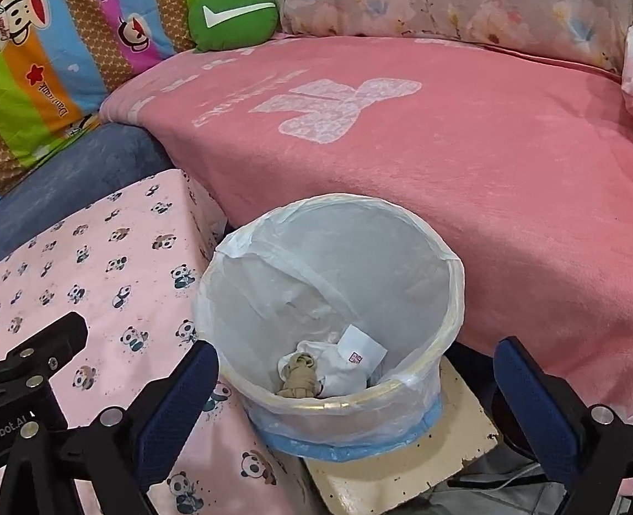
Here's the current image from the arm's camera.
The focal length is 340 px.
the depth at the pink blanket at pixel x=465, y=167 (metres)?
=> 0.350
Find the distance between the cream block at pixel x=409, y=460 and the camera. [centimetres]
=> 39.0
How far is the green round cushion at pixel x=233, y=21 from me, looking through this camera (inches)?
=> 39.4
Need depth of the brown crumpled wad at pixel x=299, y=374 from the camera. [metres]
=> 0.420
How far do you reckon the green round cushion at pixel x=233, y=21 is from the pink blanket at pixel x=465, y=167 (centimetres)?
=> 110.5
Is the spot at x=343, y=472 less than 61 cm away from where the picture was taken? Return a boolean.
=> True
